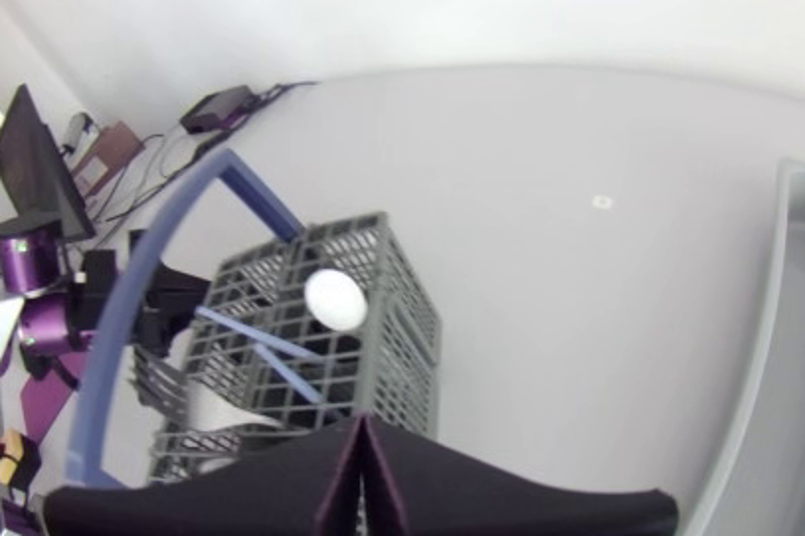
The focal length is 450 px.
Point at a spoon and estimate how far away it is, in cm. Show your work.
Pixel: (331, 295)
Edges: (315, 319), (353, 282)
Size in the image = √((353 - 315)² + (319 - 282)²) = 53 px
Physical size ≈ 3.1 cm
Distance from the camera = focal length · physical size / size in the image = 450 · 3.1 / 53 = 26.3 cm
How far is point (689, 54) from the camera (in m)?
0.388
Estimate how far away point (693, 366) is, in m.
0.246
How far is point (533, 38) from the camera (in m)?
0.530
